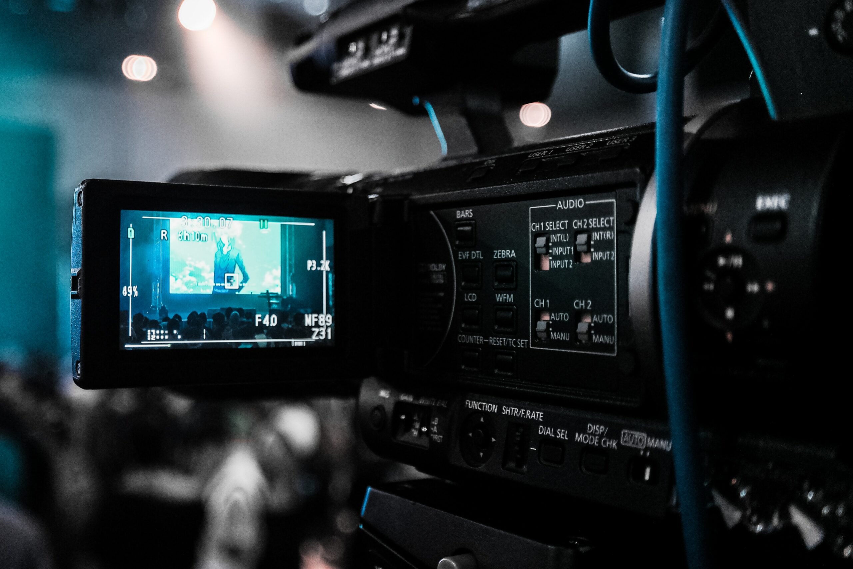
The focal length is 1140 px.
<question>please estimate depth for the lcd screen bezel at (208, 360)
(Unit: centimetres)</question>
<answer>40.6</answer>
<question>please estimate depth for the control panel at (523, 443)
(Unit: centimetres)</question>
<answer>37.6</answer>
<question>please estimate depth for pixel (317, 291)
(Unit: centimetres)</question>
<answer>42.7</answer>
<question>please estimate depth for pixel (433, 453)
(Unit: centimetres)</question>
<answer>41.1</answer>
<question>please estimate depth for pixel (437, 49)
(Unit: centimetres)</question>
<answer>45.5</answer>
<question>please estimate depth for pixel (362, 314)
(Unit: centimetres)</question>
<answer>43.5</answer>
